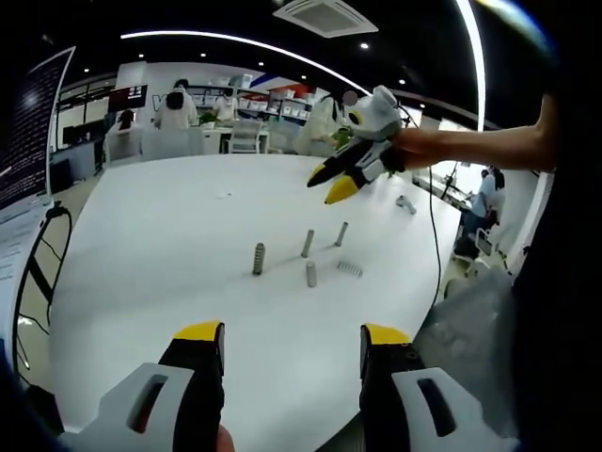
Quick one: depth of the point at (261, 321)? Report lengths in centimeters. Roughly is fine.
25 centimeters
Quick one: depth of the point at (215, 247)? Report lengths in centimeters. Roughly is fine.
36 centimeters
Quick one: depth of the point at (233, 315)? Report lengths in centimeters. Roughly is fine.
24 centimeters
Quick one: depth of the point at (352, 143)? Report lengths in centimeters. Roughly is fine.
31 centimeters
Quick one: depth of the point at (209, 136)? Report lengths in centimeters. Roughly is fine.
241 centimeters
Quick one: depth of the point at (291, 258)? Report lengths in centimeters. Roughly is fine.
38 centimeters
